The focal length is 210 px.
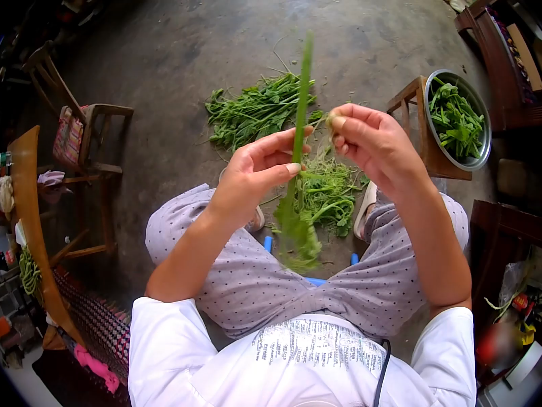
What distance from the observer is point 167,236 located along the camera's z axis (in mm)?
310

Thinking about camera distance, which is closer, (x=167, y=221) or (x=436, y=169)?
(x=167, y=221)

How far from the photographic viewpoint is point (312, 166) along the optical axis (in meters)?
0.72

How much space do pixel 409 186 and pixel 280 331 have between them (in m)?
0.25

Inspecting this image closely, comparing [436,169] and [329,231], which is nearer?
[436,169]

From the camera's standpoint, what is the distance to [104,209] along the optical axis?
87.3 centimetres

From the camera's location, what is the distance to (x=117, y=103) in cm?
80.6

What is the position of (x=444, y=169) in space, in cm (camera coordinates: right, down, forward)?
(46.0, -9.1, 40.7)

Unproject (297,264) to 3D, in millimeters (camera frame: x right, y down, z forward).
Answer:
(40, 94, 312)

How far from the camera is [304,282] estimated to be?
488 millimetres

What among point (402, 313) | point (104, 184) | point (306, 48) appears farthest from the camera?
point (104, 184)

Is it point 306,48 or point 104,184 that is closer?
point 306,48

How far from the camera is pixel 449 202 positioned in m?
0.26

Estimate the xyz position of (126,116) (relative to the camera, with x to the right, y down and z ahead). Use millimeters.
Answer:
(-710, -423, 778)

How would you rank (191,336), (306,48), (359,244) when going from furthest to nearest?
(359,244) → (191,336) → (306,48)

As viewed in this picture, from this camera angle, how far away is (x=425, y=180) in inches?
6.25

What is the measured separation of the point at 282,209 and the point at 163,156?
29.33 inches

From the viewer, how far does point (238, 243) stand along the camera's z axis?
1.455ft

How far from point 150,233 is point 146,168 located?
0.65 meters

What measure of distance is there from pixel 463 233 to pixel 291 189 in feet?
0.94

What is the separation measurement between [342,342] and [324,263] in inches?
22.44

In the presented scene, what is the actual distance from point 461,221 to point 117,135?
4.144ft

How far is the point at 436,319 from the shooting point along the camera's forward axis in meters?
0.20
